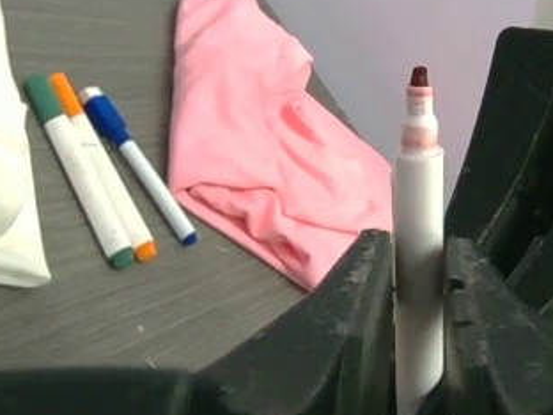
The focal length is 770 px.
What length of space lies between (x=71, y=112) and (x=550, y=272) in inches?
13.55

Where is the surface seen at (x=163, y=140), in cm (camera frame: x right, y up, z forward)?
(-7.0, 4.3, 51.4)

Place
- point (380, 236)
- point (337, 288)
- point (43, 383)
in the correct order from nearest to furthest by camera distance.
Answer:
1. point (43, 383)
2. point (337, 288)
3. point (380, 236)

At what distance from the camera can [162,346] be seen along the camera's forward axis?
1.341 ft

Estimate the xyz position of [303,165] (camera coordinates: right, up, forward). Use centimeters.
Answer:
(2.2, 3.2, 58.4)

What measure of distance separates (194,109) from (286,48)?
5.02 inches

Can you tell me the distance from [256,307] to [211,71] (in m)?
0.172

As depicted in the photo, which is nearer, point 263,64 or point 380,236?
point 380,236

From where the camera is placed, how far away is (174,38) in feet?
1.964

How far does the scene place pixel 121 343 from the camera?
0.393 metres

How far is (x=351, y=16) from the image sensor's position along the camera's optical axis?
2.475ft

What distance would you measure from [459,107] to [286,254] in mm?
282

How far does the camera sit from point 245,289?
48.0 cm

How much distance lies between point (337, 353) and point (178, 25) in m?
0.536

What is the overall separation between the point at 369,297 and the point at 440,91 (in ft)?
2.066

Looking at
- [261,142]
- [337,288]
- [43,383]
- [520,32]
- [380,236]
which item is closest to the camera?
[43,383]

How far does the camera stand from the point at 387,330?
0.128 m

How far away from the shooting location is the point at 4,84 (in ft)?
1.393

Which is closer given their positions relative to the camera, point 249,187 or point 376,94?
point 249,187

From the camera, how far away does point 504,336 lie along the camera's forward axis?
0.303 ft

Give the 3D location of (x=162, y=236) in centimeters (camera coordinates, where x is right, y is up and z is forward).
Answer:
(-6.2, -1.6, 45.7)

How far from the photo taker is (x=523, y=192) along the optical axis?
0.584 ft

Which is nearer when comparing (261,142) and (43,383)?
(43,383)
